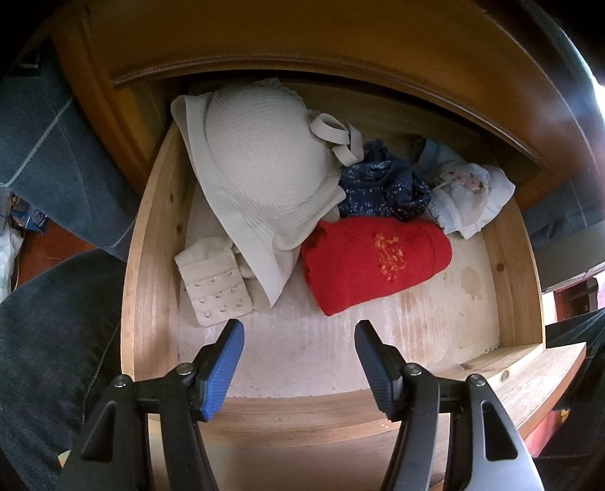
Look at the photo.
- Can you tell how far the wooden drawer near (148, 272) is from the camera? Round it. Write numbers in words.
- eleven centimetres
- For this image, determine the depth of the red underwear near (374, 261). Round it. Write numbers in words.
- fourteen centimetres
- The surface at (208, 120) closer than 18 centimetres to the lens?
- yes
